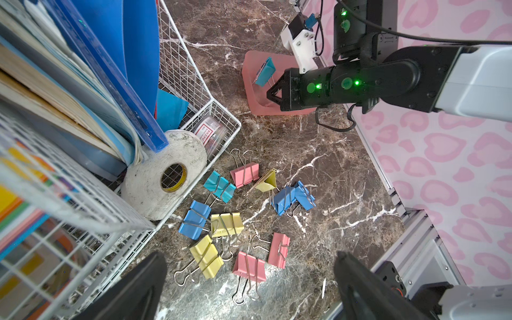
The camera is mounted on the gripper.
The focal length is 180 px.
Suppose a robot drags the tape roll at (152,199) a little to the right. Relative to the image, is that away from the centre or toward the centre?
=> toward the centre
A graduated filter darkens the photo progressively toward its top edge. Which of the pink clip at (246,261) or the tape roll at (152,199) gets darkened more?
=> the tape roll
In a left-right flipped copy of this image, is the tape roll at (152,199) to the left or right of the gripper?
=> right
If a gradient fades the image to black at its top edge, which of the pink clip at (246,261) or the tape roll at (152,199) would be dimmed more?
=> the tape roll
